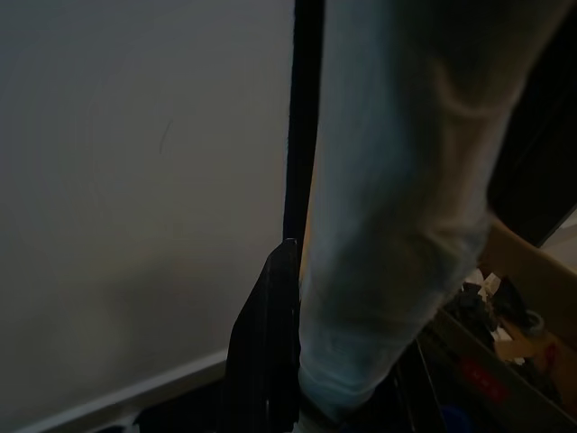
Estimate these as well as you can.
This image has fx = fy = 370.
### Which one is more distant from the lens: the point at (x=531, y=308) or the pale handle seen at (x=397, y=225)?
The point at (x=531, y=308).

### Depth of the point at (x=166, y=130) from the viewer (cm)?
36.8 centimeters.

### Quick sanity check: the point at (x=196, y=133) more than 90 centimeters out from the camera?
No.

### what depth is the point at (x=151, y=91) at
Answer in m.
0.334 meters.

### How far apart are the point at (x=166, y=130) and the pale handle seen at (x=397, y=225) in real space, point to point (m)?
0.342 meters.

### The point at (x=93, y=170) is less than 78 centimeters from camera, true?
Yes.

